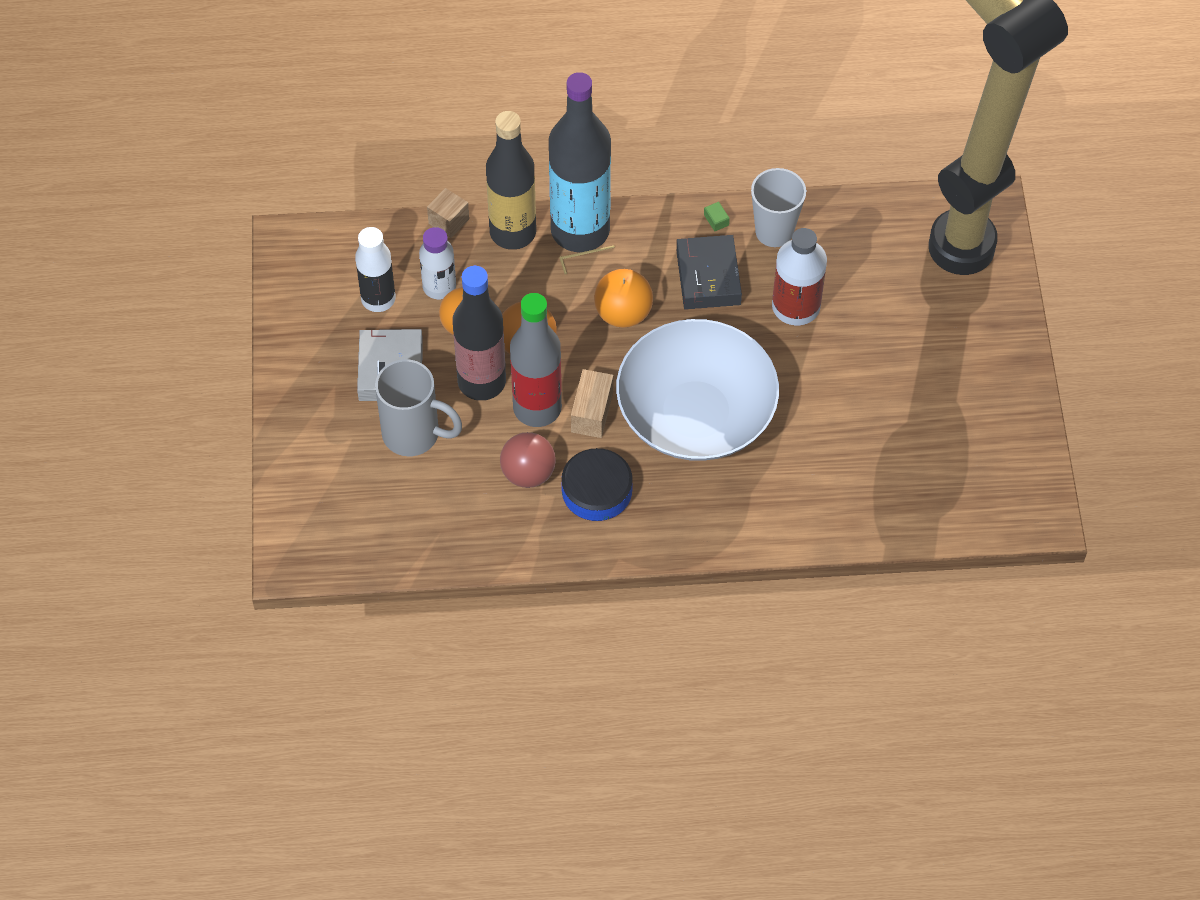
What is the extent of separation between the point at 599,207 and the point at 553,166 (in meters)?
0.094

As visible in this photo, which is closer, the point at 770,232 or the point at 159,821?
the point at 770,232

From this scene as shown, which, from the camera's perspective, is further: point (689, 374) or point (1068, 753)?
point (1068, 753)

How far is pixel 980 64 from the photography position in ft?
14.459

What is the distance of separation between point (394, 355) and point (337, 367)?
77 mm

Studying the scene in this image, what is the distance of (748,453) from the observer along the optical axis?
3215 millimetres

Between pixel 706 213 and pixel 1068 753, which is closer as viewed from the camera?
pixel 706 213

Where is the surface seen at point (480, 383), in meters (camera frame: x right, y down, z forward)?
(-0.145, -0.081, 3.215)

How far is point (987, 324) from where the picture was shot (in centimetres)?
330.8

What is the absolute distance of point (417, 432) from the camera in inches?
124.66

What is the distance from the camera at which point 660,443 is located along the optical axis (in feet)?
10.499

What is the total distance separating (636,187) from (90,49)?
95.2cm

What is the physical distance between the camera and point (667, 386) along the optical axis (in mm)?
3256

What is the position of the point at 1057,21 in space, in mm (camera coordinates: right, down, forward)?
(508, -476, 2937)

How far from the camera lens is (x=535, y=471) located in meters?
3.142

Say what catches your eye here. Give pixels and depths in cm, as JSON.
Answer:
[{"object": "bowl", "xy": [697, 389], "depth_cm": 325.5}]

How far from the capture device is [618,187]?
4281 mm

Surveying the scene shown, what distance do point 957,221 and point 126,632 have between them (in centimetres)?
140.2
